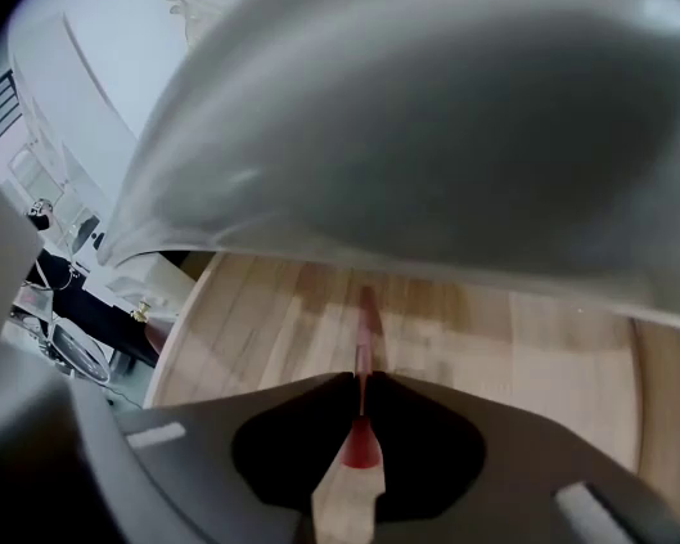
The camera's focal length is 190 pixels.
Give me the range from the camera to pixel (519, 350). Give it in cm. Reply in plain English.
In this image, the depth of pixel (519, 350) is roughly 9.7 cm.
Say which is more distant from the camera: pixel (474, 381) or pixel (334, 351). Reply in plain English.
Of the pair pixel (474, 381) and pixel (334, 351), the one farther out is pixel (334, 351).
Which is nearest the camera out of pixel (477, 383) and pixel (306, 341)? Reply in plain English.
For pixel (477, 383) versus pixel (306, 341), closer to the camera is pixel (477, 383).
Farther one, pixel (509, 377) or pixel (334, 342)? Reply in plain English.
Seen from the camera, of pixel (509, 377) and pixel (334, 342) the further one is pixel (334, 342).
